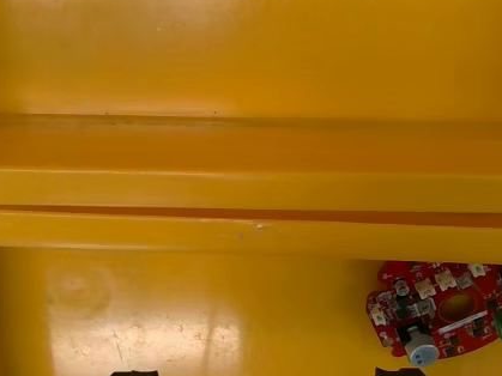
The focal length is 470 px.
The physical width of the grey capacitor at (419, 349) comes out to 15 mm.
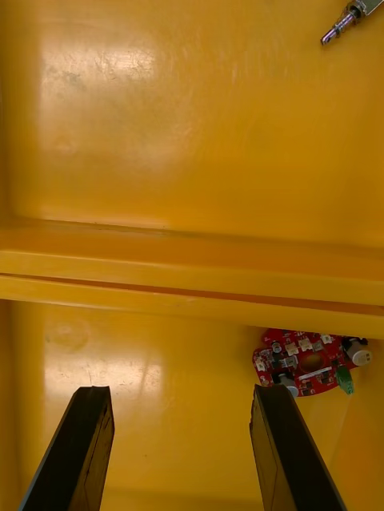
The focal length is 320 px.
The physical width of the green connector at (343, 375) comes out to 11 mm.
